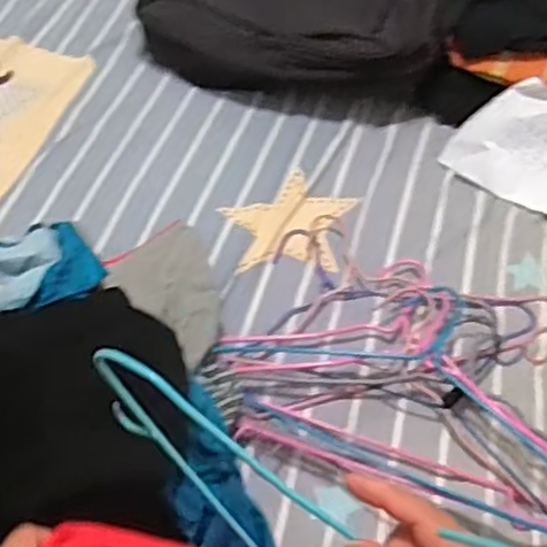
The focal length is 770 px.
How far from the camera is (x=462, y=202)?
3.009 feet

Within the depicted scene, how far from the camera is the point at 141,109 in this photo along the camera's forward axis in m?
1.023

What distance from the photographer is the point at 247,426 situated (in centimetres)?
73.8

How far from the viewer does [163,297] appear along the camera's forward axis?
0.854m

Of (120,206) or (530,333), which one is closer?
(530,333)

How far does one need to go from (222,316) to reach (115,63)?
449 mm

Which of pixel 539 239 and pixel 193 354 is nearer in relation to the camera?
pixel 193 354

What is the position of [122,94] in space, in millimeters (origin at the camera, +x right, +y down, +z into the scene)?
(-209, -247, 1035)

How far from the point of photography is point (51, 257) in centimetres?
76.5

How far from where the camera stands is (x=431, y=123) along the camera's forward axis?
988 mm

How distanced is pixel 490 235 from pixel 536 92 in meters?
0.181

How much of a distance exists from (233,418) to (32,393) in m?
0.185

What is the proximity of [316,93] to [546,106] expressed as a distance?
0.295m

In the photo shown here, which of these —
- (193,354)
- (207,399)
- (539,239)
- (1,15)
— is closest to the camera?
(207,399)

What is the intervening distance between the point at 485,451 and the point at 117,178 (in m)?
0.532

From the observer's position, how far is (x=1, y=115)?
3.337ft

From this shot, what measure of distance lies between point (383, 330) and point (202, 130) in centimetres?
37.6

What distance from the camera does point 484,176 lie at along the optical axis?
924 millimetres

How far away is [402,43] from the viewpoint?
90.0 cm

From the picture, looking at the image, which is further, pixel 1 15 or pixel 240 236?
pixel 1 15

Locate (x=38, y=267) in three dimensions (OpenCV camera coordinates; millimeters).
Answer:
(-234, -7, 756)

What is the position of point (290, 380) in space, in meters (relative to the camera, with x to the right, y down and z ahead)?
(0.017, 0.109, 0.799)

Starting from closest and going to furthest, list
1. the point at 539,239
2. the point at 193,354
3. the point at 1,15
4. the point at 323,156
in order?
the point at 193,354 < the point at 539,239 < the point at 323,156 < the point at 1,15
